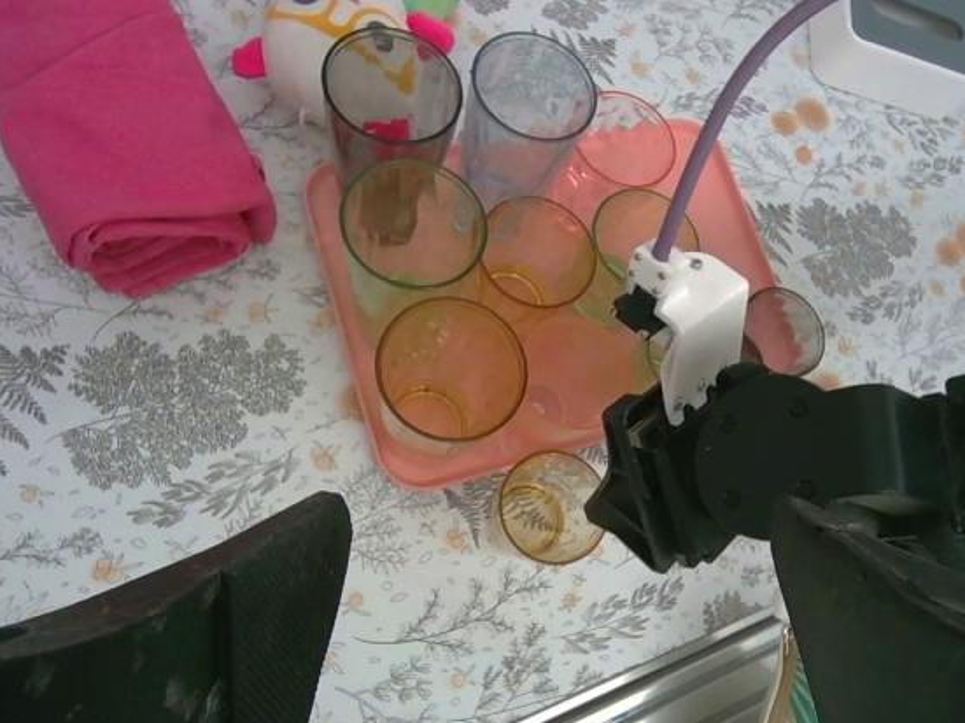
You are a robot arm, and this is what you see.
Only counting the approach direction, the tray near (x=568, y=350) is forward of the fingertip plane by 0.312 metres.
In the photo, the magenta towel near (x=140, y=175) is found to the left of the gripper.
Laterally, the tray lies away from the gripper tips by 0.007 metres right.
